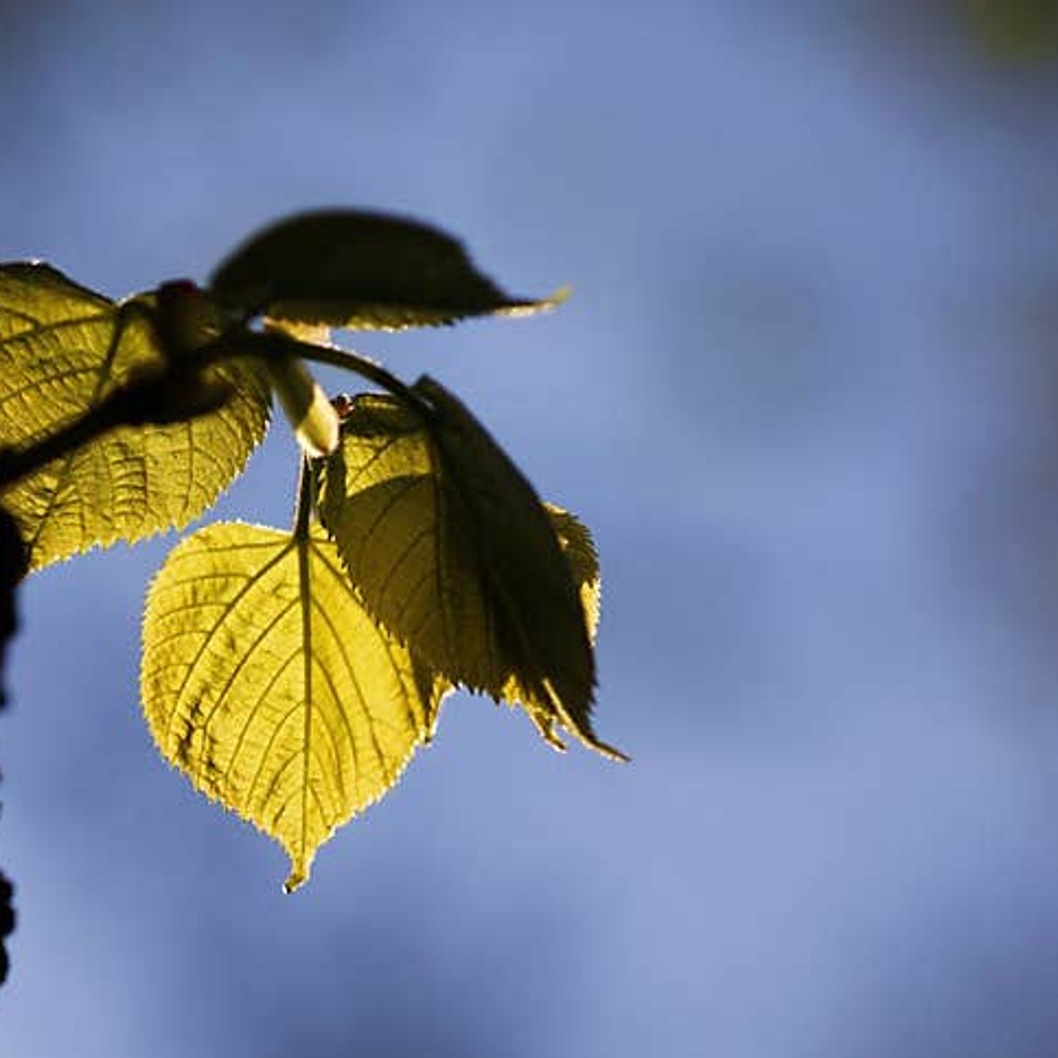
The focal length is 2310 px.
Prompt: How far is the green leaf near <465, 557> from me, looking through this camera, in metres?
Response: about 0.28m

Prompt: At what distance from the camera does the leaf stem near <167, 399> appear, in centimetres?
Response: about 26cm

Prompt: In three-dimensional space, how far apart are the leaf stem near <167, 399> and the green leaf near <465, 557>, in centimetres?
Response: about 4cm

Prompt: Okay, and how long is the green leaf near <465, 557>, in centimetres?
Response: about 5cm

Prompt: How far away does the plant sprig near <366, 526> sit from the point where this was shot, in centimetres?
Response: about 29cm

